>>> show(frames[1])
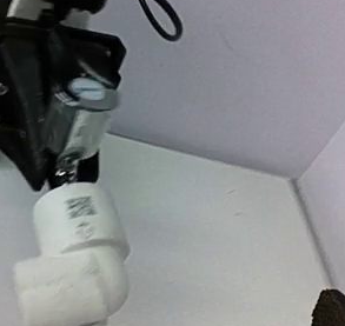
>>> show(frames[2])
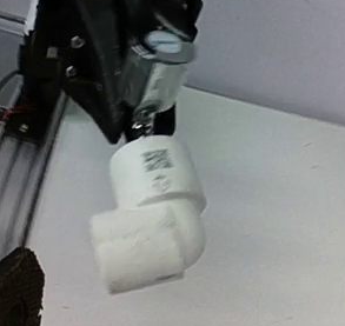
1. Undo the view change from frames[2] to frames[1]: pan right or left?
left
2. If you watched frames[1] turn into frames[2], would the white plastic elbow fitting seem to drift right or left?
right
